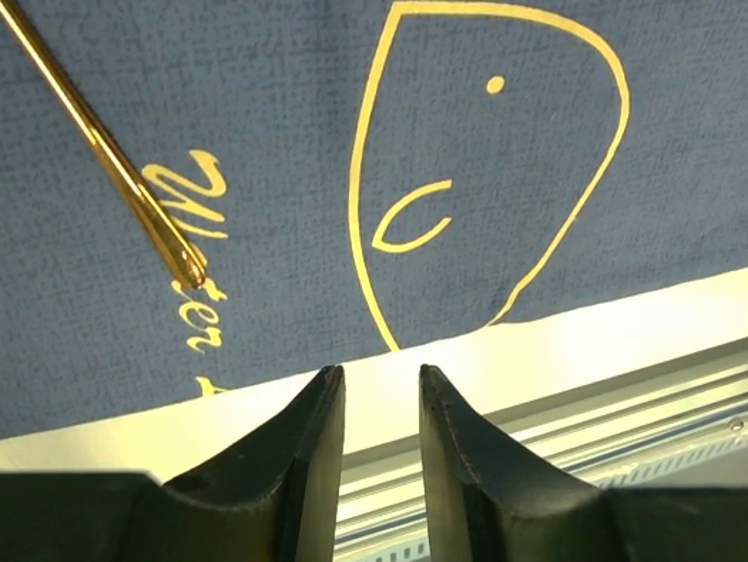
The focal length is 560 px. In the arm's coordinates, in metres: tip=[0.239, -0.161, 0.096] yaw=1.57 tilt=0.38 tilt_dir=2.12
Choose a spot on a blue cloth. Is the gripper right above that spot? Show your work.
Blue cloth: pixel (237, 63)
Going straight down, the gripper lands at: (313, 232)
Gap right in the picture ≈ -0.019 m
Gap up in the picture ≈ 0.064 m
Picture right, in the arm's axes = (cos(yaw), sin(yaw)) = (cos(1.57), sin(1.57)) = (0.001, 1.000)
Picture up, in the arm's axes = (-sin(yaw), cos(yaw)) = (-1.000, 0.001)
Move = gap right × picture right + gap up × picture up = -0.019 × (0.001, 1.000) + 0.064 × (-1.000, 0.001) = (-0.064, -0.019) m
Target = tip + move = (0.239, -0.161) + (-0.064, -0.019) = (0.175, -0.180) m
Length of the move = √((-0.064)² + (-0.019)²) = 0.067 m
Lined up (within 0.02 m)? 0.067 ≥ 0.02, so no
